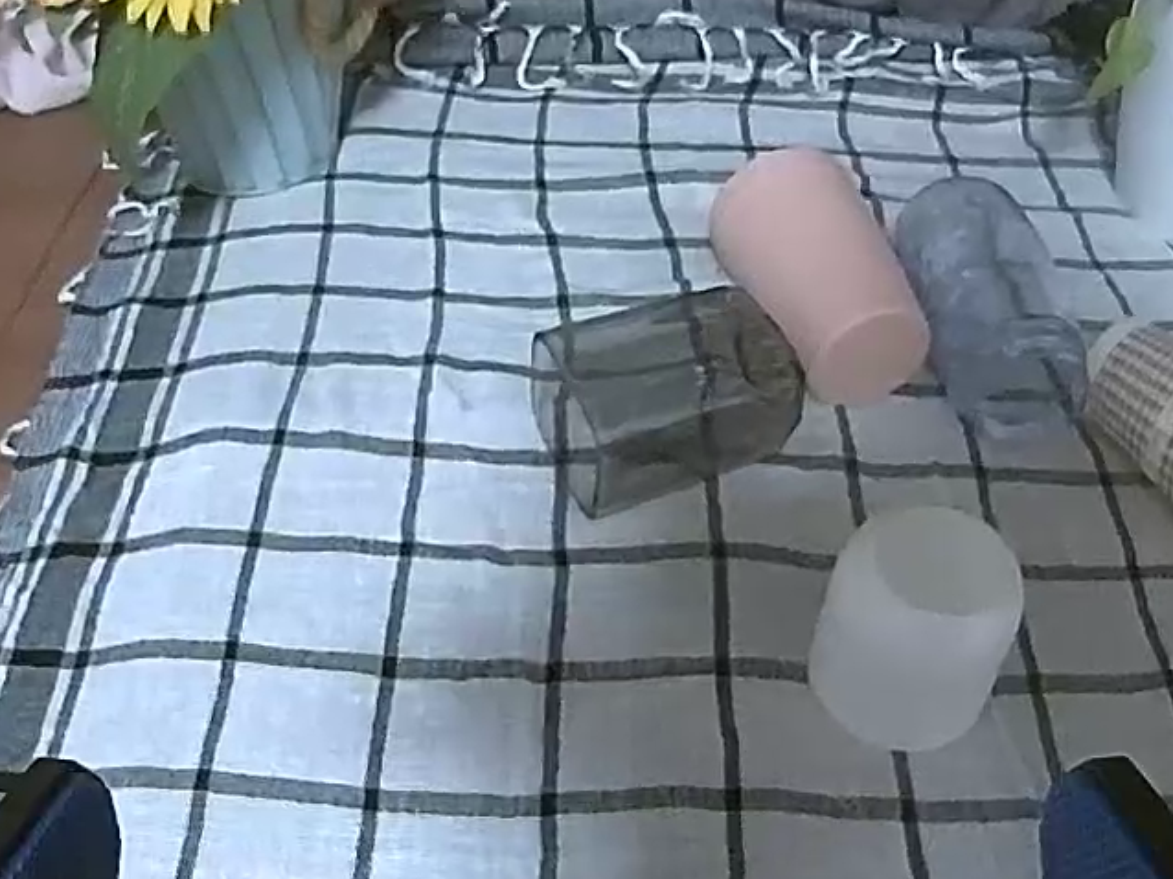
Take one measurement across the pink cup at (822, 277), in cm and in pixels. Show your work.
Real size ≈ 12.1 cm
Opposite edges: (750, 161), (893, 390)
Size in pixels = √((893 - 750)² + (390 - 161)²) = 270 px
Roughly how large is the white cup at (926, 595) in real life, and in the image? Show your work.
Real size ≈ 8.3 cm
Opposite edges: (864, 742), (962, 512)
Size in pixels = √((962 - 864)² + (742 - 512)²) = 250 px
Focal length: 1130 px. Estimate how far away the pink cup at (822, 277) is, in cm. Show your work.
Depth = focal length · real size / size in pixels = 1130 · 12.1 / 270 = 50.6 cm
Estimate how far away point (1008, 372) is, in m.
0.439
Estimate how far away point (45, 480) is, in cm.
44.5
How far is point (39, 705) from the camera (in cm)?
37.2
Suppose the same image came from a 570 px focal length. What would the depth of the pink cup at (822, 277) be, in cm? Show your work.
Depth = focal length · real size / size in pixels = 570 · 12.1 / 270 = 25.5 cm
